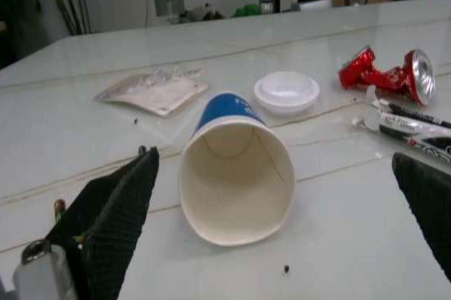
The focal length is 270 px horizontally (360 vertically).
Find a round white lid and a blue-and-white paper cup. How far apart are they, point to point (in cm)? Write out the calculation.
Round white lid: pixel (286, 92), depth ≈ 37.5 cm
Blue-and-white paper cup: pixel (236, 172), depth ≈ 27.7 cm
Offset across the image ≈ 10.1 cm
Depth offset = 37.5 − 27.7 = 9.8 cm
Straight-line distance = √(offset across the image² + depth offset²) = √(10.1² + 9.8²) = 14.1 cm
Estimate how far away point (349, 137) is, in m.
0.304
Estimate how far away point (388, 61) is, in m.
0.453
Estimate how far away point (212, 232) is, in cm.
21.7
